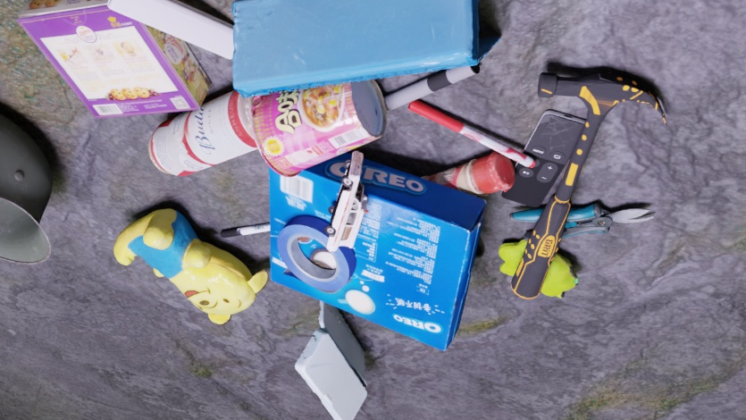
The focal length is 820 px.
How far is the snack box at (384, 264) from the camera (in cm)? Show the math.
Edge pixels: (269, 209), (470, 277)
Physical size ≈ 24.0 cm
Size in the image = √((470 - 269)² + (277 - 209)²) = 212 px
Distance = focal length × physical size / size in the image = 820 × 24.0 / 212 = 92.8 cm
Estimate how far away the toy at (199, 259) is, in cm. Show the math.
Edge pixels: (128, 225), (252, 304)
Physical size ≈ 20.3 cm
Size in the image = √((252 - 128)² + (304 - 225)²) = 147 px
Distance = focal length × physical size / size in the image = 820 × 20.3 / 147 = 113.2 cm
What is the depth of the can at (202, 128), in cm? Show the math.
Edge pixels: (150, 155), (251, 117)
Physical size ≈ 11.8 cm
Size in the image = √((251 - 150)² + (155 - 117)²) = 108 px
Distance = focal length × physical size / size in the image = 820 × 11.8 / 108 = 89.6 cm
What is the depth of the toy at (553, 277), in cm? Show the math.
Edge pixels: (499, 247), (574, 286)
Physical size ≈ 10.2 cm
Size in the image = √((574 - 499)² + (286 - 247)²) = 85 px
Distance = focal length × physical size / size in the image = 820 × 10.2 / 85 = 98.4 cm
